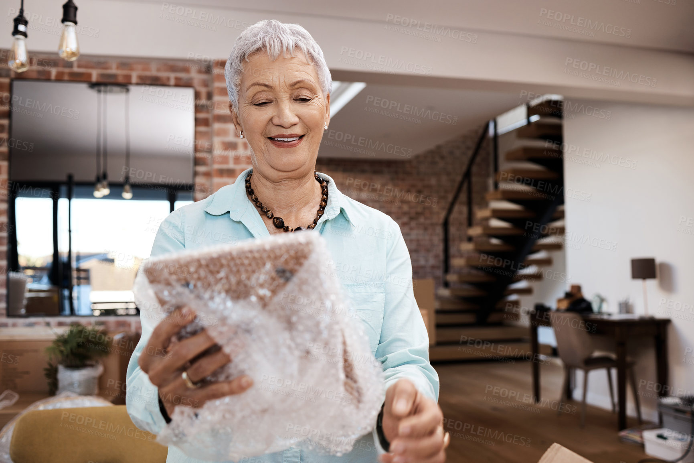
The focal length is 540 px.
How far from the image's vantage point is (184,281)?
0.56 meters

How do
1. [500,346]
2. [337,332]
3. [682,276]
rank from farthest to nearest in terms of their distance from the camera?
[500,346]
[682,276]
[337,332]

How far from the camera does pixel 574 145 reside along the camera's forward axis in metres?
5.82

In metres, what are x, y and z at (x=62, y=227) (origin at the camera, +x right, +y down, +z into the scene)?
(-1.67, -0.02, 3.15)

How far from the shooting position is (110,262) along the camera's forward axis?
3195 millimetres

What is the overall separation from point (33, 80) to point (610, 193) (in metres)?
4.95

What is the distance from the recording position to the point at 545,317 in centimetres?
546

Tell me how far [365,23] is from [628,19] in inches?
70.1

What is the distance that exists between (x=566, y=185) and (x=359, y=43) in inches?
134

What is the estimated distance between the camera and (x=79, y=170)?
3.23 meters

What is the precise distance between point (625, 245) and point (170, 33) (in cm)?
438

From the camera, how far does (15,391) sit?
9.16 feet

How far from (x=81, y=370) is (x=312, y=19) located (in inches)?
97.1

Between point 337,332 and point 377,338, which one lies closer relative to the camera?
point 337,332

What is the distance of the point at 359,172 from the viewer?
366 inches

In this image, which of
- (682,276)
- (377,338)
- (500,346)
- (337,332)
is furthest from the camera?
(500,346)

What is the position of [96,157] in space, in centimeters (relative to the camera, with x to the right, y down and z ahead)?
(-154, -46, 329)

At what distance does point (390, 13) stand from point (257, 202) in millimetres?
2809

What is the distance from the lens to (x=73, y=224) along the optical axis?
10.4 ft

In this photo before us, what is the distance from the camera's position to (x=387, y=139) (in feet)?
25.1

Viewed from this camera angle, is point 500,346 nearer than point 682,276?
No

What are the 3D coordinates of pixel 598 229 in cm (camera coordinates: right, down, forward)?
(256, -2, 546)
